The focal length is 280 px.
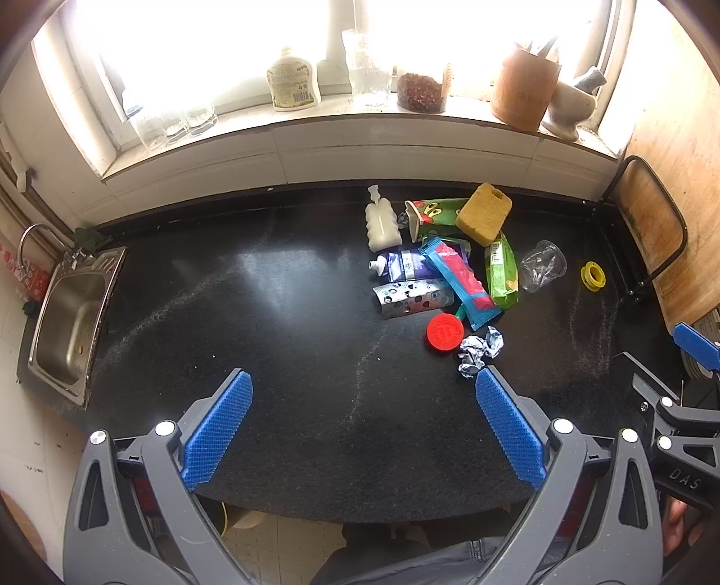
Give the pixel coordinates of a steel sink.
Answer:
[71, 315]

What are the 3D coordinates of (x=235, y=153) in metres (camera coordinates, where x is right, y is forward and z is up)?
(-0.213, 0.394, 0.237)

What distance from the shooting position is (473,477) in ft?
0.898

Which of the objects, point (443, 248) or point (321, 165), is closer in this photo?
point (443, 248)

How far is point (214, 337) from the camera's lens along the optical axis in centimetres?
37.8

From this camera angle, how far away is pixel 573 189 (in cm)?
41.9

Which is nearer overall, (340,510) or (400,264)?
(340,510)

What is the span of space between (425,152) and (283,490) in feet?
1.767

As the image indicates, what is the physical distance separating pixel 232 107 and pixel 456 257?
0.468 meters

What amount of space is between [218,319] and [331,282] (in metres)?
0.190

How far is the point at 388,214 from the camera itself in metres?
0.419

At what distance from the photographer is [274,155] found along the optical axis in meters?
0.406

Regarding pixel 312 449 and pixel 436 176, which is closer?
pixel 312 449

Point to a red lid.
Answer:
(445, 332)

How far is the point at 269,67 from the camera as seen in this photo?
29.0cm

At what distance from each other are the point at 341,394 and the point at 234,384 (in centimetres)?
25.4

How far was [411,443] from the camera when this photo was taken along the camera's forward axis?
0.995ft

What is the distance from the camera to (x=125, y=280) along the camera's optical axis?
0.441m

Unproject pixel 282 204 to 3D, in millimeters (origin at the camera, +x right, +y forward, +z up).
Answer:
(-147, 489, 166)
